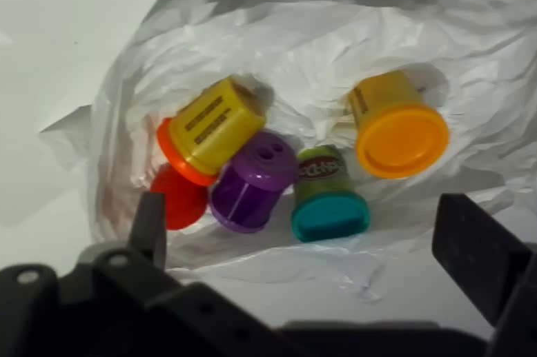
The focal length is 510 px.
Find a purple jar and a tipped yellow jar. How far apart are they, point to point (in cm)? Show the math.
Purple jar: at (252, 184), depth ≈ 32.2 cm
Tipped yellow jar: at (216, 125), depth ≈ 29.7 cm
Gap across the image ≈ 4.4 cm
Depth gap = 32.2 − 29.7 = 2.5 cm
Total distance = √(gap across the image² + depth gap²) = √(4.4² + 2.5²) = 5.1 cm
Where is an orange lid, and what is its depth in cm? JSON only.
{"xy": [401, 139], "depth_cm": 29.0}
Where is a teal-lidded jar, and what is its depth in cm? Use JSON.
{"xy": [330, 215], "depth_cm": 32.7}
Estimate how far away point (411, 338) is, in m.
0.094
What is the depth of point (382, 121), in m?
0.280
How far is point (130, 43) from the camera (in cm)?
25.0
